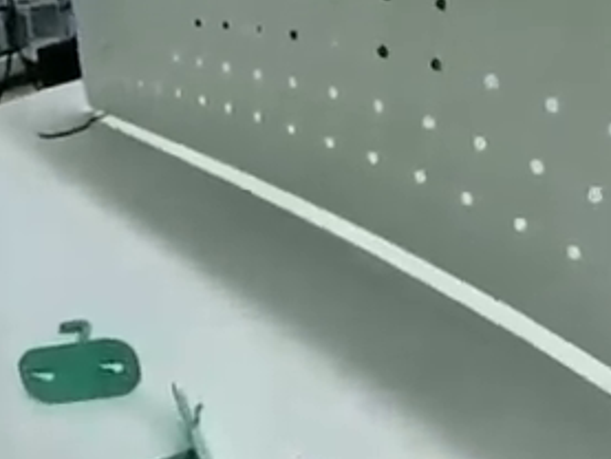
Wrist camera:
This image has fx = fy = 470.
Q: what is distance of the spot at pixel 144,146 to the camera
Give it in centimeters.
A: Around 34.7 centimeters.
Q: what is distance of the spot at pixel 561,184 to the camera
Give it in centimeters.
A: Around 16.1 centimeters.
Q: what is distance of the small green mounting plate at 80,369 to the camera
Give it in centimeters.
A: Around 14.3 centimeters.
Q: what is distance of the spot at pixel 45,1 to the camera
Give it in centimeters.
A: Around 403.0 centimeters.
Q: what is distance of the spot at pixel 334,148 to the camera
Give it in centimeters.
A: Around 23.3 centimeters.
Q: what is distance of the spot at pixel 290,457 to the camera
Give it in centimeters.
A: Around 13.8 centimeters.
